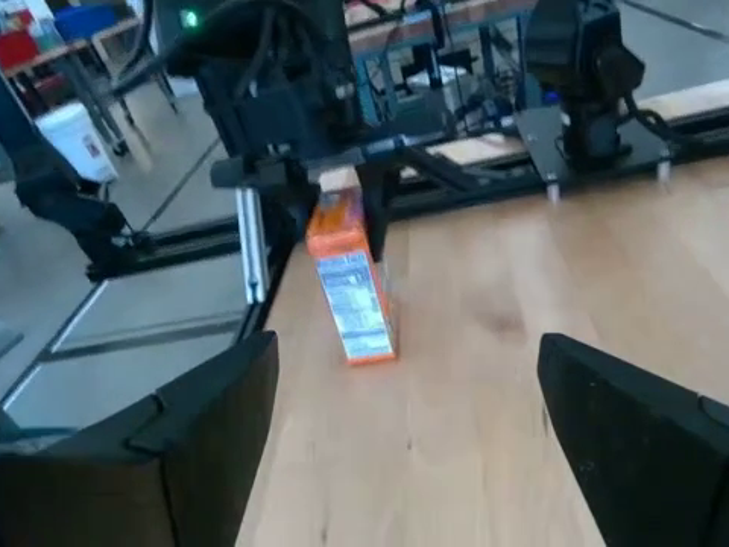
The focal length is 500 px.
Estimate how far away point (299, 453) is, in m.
0.345
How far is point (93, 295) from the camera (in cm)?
250.1
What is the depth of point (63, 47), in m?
3.862
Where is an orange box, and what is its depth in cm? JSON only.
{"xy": [336, 237], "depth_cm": 32.2}
